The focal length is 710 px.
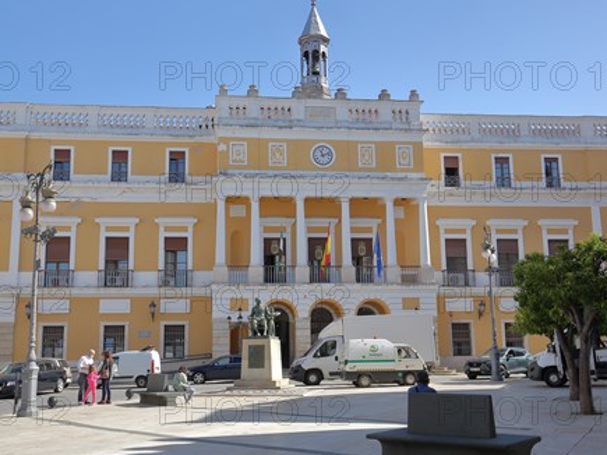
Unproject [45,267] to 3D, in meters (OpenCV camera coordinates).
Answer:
(-11.92, 1.84, 32.66)

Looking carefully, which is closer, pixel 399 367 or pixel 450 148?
pixel 399 367

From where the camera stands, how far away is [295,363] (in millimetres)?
26290

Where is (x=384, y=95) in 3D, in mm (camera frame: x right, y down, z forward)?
(4005, -6531, 35189)

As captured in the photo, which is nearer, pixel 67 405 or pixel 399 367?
pixel 67 405

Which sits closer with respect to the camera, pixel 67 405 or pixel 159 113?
pixel 67 405

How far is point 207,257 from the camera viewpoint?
3377cm

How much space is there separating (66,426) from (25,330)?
19.5m

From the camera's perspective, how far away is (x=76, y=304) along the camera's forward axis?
32146mm

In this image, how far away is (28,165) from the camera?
3292 cm

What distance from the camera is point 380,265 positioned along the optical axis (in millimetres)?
32638

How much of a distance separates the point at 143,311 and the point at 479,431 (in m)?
26.2

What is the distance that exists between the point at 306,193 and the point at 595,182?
15048 mm

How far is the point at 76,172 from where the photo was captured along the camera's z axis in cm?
3332

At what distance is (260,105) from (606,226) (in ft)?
60.4

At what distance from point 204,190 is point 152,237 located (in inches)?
131

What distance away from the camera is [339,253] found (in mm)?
34055

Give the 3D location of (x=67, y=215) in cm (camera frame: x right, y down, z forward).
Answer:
(-1097, -55, 3291)

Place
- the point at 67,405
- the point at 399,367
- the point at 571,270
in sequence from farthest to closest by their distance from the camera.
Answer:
the point at 399,367
the point at 67,405
the point at 571,270

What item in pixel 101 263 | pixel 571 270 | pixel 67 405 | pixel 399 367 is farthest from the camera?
pixel 101 263

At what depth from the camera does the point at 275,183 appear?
32828mm

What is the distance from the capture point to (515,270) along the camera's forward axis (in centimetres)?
1671

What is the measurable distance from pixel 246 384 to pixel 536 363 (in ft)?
32.0
